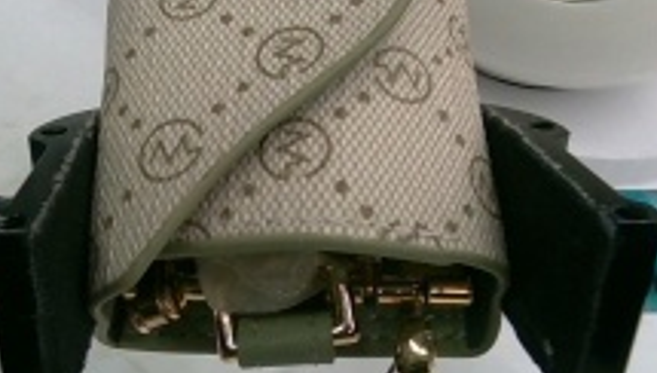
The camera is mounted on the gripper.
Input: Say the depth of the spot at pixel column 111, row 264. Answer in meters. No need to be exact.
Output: around 0.09 m
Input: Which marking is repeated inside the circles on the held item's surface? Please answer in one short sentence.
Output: The circles contain a stylised letter resembling an M or W.
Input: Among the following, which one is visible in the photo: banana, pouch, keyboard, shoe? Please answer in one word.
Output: Pouch
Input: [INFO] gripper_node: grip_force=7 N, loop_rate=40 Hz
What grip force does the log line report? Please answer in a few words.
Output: 7 N
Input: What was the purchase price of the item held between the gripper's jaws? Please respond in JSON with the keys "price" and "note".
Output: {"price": null, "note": "The price cannot be determined from the photo."}
